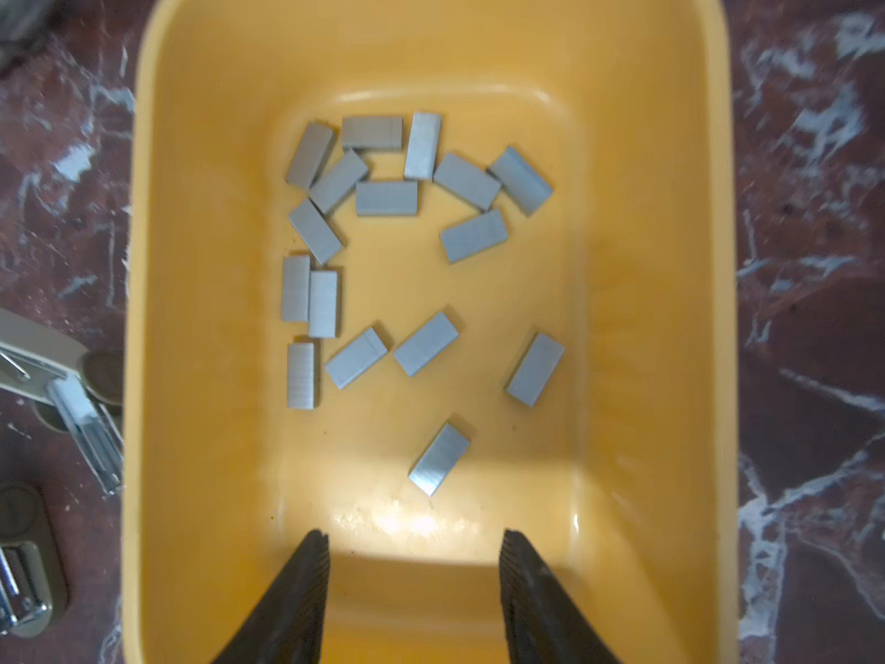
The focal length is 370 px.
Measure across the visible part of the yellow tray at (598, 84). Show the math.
Physical size ~ 16.6 cm
Edge pixels: (128, 332), (734, 332)
Size in pixels = 734 - 128 = 606 px
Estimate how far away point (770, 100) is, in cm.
15.8
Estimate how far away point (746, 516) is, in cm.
15.4
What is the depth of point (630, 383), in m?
0.130
